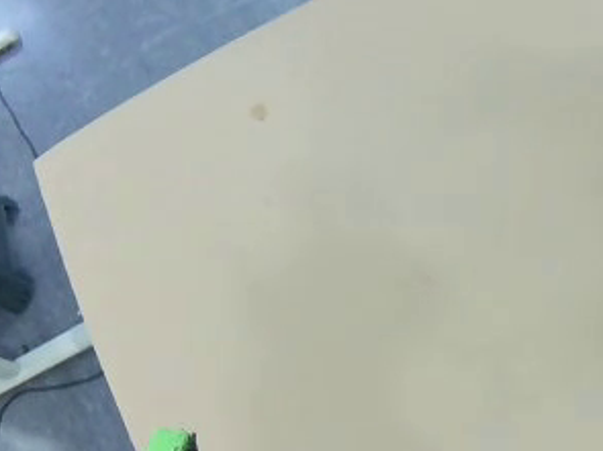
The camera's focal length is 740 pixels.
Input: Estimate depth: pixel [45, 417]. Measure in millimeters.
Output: roughly 1704 mm
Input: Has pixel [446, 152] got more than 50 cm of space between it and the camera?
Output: yep
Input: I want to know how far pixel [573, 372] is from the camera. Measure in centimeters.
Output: roughly 61.2 cm
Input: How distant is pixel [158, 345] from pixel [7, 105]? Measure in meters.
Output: roughly 1.594 m
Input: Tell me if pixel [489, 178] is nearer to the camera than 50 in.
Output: yep
